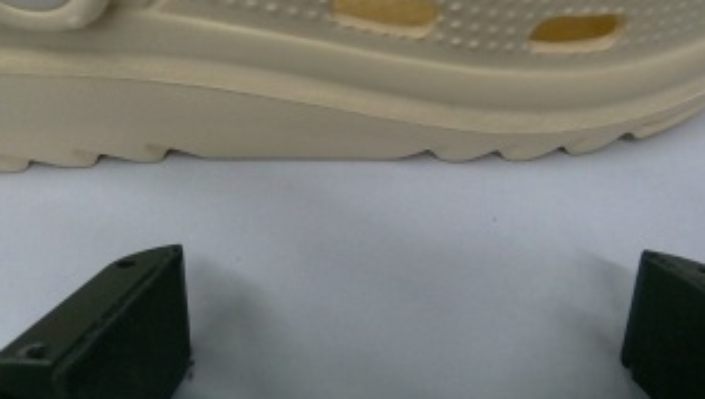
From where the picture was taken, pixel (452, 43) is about 100 mm away.
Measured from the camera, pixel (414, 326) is 108 mm away.
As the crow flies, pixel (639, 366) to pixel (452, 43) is 68 mm.
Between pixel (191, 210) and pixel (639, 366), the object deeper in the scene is pixel (191, 210).
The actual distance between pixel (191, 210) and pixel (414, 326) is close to 58 mm.
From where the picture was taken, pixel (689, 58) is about 111 mm away.
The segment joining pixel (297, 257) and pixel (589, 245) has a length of 68 mm.
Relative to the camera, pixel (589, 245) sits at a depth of 119 mm.
